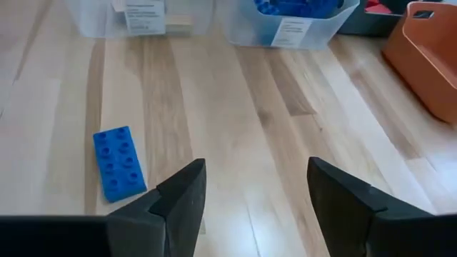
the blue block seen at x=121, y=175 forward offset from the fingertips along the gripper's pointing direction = 0.077 m
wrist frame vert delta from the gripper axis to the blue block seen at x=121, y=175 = down: 0.052 m
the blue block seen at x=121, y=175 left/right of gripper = left
